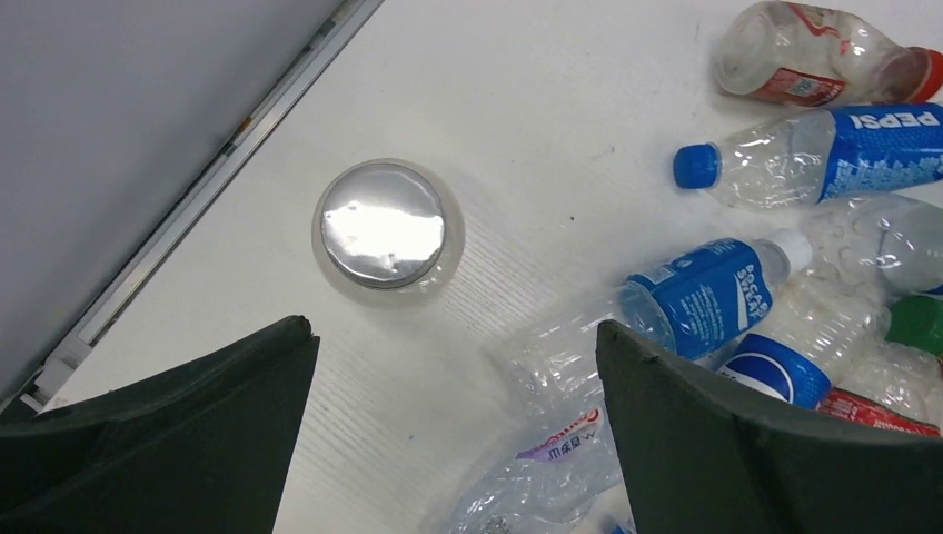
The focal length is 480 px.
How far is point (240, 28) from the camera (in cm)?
29.5
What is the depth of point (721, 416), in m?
0.076
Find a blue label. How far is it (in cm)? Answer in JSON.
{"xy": [767, 366], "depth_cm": 28.9}
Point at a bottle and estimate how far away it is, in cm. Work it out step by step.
Pixel: (823, 155)
Edges: (804, 112), (817, 202)
Span in the image = √((817 − 804)² + (202 − 112)²) = 91 px
Physical span ≈ 6.2 cm
Distance = focal length × physical span ÷ span in the image = 480 × 6.2 ÷ 91 = 32.7 cm
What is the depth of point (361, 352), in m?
0.322
